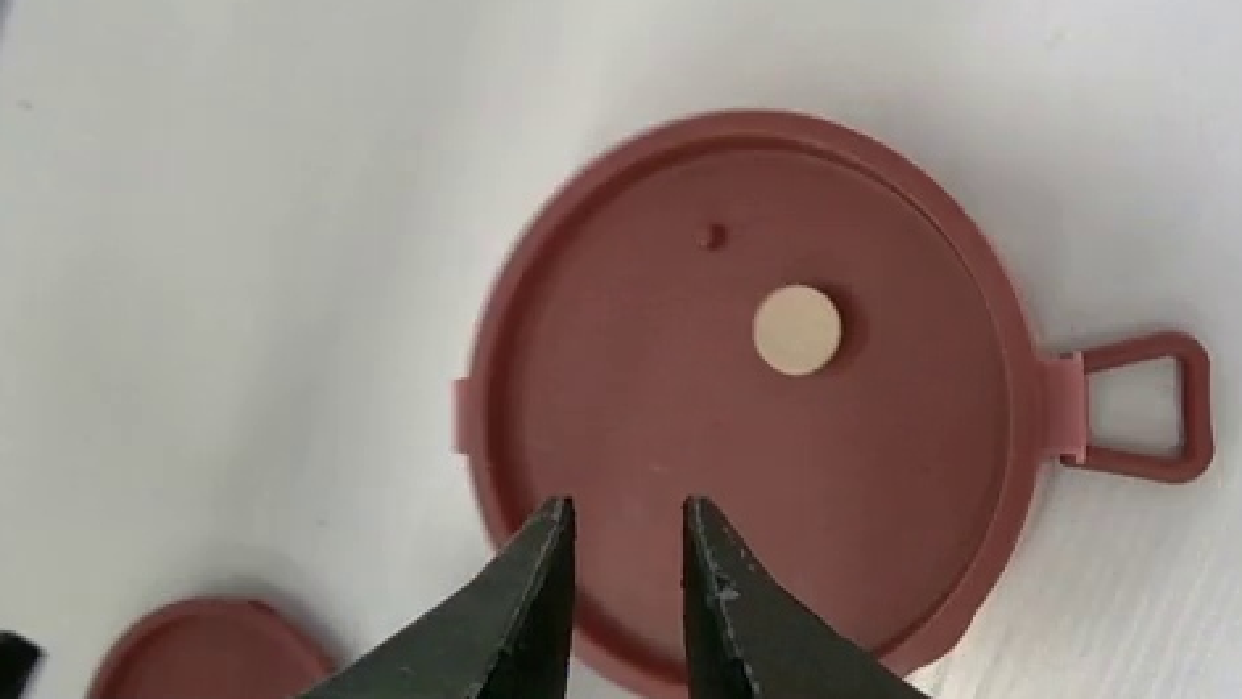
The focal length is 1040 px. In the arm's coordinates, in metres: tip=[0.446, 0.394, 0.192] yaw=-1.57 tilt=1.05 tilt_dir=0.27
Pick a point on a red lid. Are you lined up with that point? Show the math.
Red lid: at (230, 652)
Going straight down, the gripper lands at: (812, 506)
Offset right in the image ~ -0.244 m
Offset up in the image ~ -0.058 m
Image right, in the arm's axes = (cos(yaw), sin(yaw)) = (cos(-1.57), sin(-1.57)) = (0.001, -1.000)
Image up, in the arm's axes = (-sin(yaw), cos(yaw)) = (1.000, 0.001)
Move = offset right * image right + offset up * image up = -0.244 * (0.001, -1.000) + (-0.058) * (1.000, 0.001) = (-0.058, 0.244) m
Target = tip + move = (0.446, 0.394) + (-0.058, 0.244) = (0.388, 0.638) m
Length of the move = sqrt((-0.058)**2 + 0.244**2) = 0.251 m
Lined up (within 0.02 m)? 0.251 >= 0.02, so no
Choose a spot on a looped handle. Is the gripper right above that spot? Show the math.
Looped handle: at (1172, 468)
Going straight down, the gripper lands at: (812, 506)
Offset right in the image ~ 0.079 m
Offset up in the image ~ 0.010 m
Image right, in the arm's axes = (cos(yaw), sin(yaw)) = (cos(-1.57), sin(-1.57)) = (0.001, -1.000)
Image up, in the arm's axes = (-sin(yaw), cos(yaw)) = (1.000, 0.001)
Move = offset right * image right + offset up * image up = 0.079 * (0.001, -1.000) + 0.010 * (1.000, 0.001) = (0.010, -0.079) m
Target = tip + move = (0.446, 0.394) + (0.010, -0.079) = (0.456, 0.315) m
Length of the move = sqrt(0.010**2 + (-0.079)**2) = 0.080 m
Lined up (within 0.02 m)? 0.080 >= 0.02, so no
